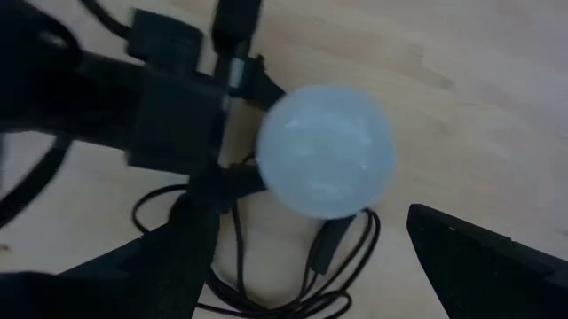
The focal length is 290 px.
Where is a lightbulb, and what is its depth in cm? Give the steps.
Pixel: (326, 147)
Edges: (326, 85), (326, 218)
Size in pixels = 218 - 85 = 133 px
Real size ≈ 5.7 cm
Distance from the camera = focal length × real size / size in pixels = 290 × 5.7 / 133 = 12.4 cm
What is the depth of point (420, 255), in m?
0.097
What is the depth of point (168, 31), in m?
0.118
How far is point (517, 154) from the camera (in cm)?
23.2
